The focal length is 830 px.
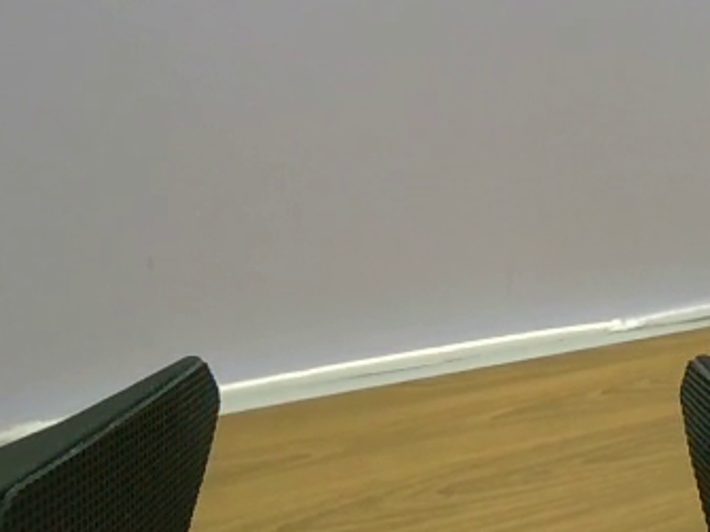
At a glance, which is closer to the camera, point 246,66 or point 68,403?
point 246,66

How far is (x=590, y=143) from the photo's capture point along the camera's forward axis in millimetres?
693

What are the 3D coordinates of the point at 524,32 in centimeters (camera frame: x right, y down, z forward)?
(13.4, -18.4, 64.3)

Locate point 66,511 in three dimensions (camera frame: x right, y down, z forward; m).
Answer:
(-0.034, 0.029, 0.103)

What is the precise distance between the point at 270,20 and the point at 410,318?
0.938ft

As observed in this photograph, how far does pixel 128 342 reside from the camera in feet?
2.396

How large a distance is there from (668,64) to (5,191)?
1.745 ft

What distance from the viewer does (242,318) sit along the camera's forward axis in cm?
73.3

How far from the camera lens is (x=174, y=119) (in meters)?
0.647

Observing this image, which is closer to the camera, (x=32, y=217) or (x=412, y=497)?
(x=412, y=497)

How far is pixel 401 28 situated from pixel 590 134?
0.187m

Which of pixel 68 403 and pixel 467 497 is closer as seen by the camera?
pixel 467 497

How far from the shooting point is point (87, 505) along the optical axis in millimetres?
108

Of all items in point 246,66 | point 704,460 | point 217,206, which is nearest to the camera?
point 704,460

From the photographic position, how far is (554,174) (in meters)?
0.704

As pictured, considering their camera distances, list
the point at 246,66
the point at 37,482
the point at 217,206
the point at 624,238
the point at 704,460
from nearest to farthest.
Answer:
the point at 37,482 < the point at 704,460 < the point at 246,66 < the point at 217,206 < the point at 624,238

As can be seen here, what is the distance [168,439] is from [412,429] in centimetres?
55.7

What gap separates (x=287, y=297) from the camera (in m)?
0.729

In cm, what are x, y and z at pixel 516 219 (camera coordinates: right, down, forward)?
(14.2, -4.1, 71.9)

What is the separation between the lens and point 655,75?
672 millimetres

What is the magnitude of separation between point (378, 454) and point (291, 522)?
0.291ft

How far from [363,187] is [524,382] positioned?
218 mm

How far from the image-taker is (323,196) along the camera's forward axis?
0.689 meters
